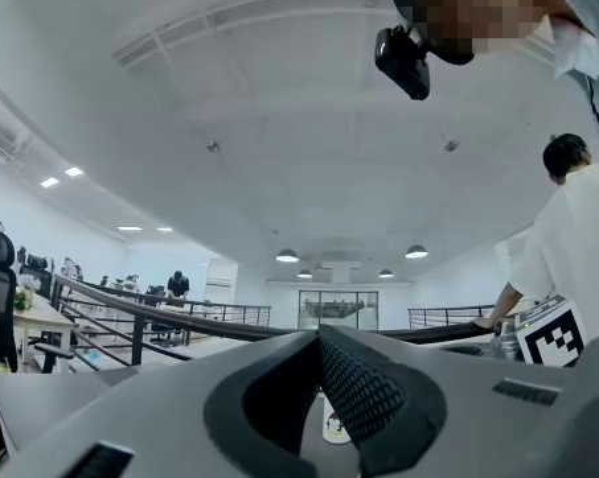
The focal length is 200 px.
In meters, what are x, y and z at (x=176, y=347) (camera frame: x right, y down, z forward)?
(-2.290, 2.006, 3.217)

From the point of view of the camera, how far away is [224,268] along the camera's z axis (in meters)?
5.694

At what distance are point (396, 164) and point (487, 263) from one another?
322.4 cm

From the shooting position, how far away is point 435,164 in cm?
308.8

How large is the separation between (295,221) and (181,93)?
415.7cm

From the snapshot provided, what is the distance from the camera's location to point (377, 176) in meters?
3.676

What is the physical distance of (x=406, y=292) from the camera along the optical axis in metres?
6.600

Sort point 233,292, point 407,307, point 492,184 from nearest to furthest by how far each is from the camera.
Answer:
point 492,184 → point 233,292 → point 407,307

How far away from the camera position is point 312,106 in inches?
95.39

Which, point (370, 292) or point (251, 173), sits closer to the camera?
point (251, 173)

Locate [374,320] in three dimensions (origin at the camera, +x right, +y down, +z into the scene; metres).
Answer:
(2.525, 2.824, 6.308)

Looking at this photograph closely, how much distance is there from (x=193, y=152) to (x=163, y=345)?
11.686 ft

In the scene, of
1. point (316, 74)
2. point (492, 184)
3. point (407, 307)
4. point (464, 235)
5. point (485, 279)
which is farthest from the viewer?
point (407, 307)

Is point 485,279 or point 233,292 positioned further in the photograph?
point 233,292

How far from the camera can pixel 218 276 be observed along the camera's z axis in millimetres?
5632

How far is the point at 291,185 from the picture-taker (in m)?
4.267

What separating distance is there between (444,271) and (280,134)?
5886mm

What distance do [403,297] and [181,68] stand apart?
8.251 m

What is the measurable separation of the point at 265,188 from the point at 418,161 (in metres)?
3.247

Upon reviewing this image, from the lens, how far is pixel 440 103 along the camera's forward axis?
1978 millimetres

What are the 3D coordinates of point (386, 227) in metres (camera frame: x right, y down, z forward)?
(2.618, -0.327, 5.652)

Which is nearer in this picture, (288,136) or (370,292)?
(288,136)

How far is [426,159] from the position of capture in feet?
9.918
